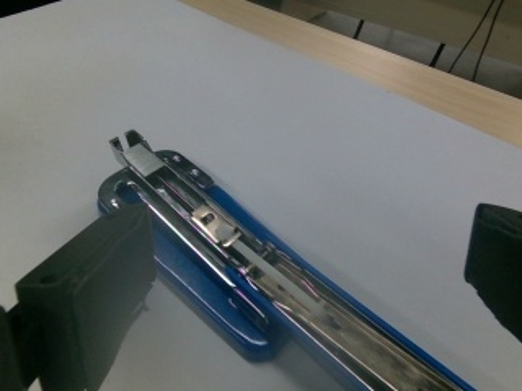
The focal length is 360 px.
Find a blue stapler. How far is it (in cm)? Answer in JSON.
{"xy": [258, 294], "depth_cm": 13.7}
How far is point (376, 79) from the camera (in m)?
0.338
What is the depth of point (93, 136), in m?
0.250
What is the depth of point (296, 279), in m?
0.139
